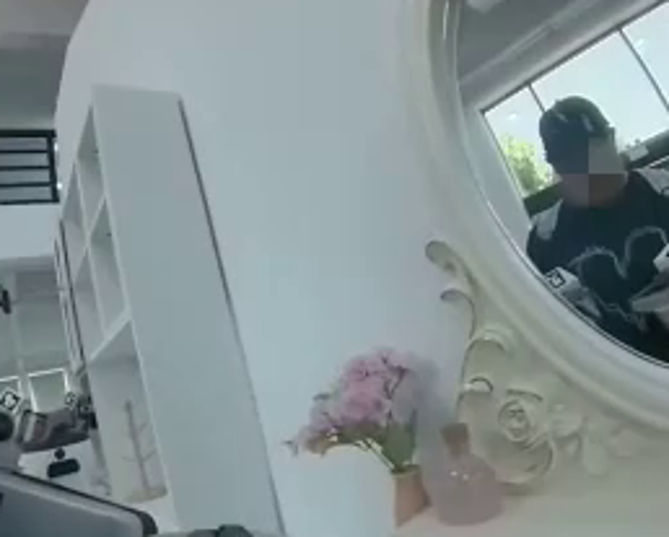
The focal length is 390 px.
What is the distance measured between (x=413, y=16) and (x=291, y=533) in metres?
0.993

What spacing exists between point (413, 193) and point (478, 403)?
0.975 feet

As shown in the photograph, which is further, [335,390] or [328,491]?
[328,491]

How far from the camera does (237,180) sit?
0.898 meters

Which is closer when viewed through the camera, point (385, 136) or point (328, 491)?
point (385, 136)

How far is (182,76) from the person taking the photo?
1.083 m

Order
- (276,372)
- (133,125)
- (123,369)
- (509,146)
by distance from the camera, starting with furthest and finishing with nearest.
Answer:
(123,369) → (133,125) → (276,372) → (509,146)

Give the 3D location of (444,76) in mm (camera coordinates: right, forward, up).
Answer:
(145, 499, 240)

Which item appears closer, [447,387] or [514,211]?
[514,211]

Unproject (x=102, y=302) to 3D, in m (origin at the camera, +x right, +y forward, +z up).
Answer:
(-0.621, 0.931, -0.077)

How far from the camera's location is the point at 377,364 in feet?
1.704

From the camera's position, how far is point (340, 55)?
26.44 inches

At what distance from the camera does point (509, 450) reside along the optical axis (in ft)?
1.410

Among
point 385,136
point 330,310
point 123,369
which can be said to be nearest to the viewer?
point 385,136

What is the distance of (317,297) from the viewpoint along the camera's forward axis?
0.728m

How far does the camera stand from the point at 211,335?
86.0 cm

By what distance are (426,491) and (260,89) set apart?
2.690 ft

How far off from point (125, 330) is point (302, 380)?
443mm

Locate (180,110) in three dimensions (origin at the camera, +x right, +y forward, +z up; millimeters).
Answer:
(-422, 1064, 476)

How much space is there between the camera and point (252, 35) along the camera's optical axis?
2.751 feet

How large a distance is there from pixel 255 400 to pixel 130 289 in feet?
1.276

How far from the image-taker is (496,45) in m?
0.467

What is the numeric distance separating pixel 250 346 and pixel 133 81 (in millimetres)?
1215
